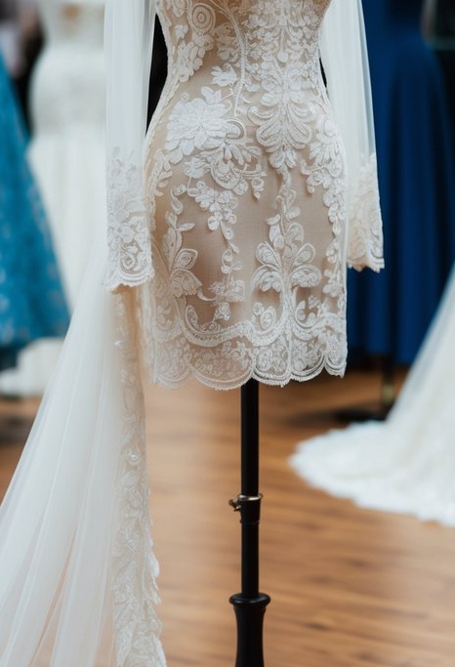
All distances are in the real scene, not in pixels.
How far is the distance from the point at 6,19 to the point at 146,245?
492 cm

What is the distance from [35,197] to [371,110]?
296cm

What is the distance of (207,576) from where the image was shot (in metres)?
4.05

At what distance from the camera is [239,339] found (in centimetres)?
249

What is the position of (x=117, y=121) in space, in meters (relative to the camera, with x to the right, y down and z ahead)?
(-0.17, -0.32, 2.44)

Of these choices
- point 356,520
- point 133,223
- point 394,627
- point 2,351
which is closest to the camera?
point 133,223

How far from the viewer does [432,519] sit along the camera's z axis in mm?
4597

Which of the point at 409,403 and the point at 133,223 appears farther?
the point at 409,403

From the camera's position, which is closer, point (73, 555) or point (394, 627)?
point (73, 555)

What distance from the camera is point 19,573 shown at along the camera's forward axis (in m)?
2.58

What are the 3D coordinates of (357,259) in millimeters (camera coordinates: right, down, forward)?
(224, -128, 2752)

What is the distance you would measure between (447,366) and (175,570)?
49.6 inches

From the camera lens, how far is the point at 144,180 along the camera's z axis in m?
2.48

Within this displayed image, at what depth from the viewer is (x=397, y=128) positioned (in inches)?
226

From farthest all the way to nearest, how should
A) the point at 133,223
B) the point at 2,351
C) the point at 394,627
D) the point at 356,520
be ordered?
the point at 2,351
the point at 356,520
the point at 394,627
the point at 133,223

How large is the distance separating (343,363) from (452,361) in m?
2.30

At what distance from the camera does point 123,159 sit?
243 cm

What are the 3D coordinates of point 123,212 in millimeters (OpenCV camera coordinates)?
(-156, -182, 2400)

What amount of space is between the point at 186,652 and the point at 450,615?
0.66 m

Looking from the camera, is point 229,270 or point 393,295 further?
point 393,295

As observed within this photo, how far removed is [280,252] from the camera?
2.53 m

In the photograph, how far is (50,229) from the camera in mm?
5642

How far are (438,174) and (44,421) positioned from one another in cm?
358
